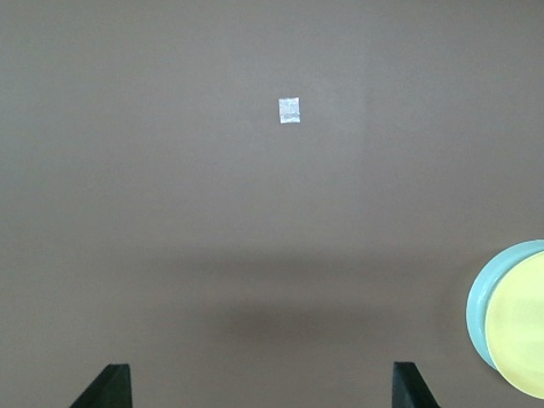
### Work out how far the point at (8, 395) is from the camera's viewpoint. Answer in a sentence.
I'd say 58.8 cm.

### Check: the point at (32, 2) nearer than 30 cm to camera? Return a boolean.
false

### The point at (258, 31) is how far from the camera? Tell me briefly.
Maybe 53.2 cm.

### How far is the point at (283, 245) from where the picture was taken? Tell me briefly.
Approximately 55.0 cm.

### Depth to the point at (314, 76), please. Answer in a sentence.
The camera is 53.2 cm from the point at (314, 76).

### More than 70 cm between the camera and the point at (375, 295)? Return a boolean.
false

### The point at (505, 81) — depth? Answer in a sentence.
The depth is 51.8 cm.

